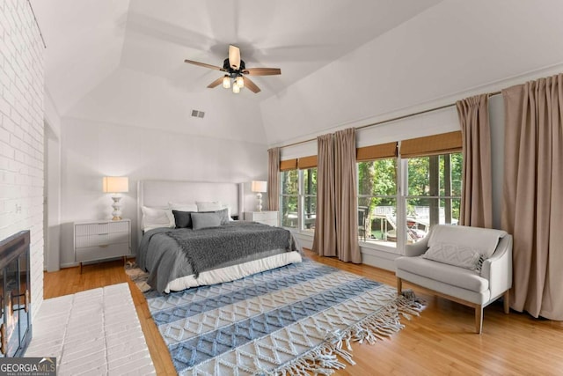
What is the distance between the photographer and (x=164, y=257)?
304cm

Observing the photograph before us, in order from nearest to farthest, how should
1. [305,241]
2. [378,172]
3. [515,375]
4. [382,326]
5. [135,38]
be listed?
[515,375] → [382,326] → [135,38] → [378,172] → [305,241]

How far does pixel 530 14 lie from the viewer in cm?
229

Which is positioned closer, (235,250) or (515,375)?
(515,375)

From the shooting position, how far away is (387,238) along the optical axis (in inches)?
162

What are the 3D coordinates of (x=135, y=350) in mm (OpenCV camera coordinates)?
(-927, 1031, 1605)

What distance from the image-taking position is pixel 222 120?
538cm

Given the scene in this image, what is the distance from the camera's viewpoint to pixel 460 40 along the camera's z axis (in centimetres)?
270

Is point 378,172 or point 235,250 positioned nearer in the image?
point 235,250

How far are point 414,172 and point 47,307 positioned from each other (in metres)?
4.46

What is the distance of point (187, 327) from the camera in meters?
2.27

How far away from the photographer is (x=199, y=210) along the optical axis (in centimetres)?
478

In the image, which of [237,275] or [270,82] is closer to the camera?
[237,275]

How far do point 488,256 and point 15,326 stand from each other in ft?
12.1

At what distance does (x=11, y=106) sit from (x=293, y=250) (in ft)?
11.4

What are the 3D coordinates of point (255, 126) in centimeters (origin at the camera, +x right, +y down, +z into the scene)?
(-61, -144, 590)

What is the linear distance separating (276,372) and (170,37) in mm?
3691

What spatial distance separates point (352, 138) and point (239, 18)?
2520mm

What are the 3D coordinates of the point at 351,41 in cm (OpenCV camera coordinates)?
(88, -184, 317)

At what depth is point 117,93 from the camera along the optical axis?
4180 mm

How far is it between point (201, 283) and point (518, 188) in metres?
3.72

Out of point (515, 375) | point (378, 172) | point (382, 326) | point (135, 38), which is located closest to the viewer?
point (515, 375)

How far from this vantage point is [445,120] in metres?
3.31
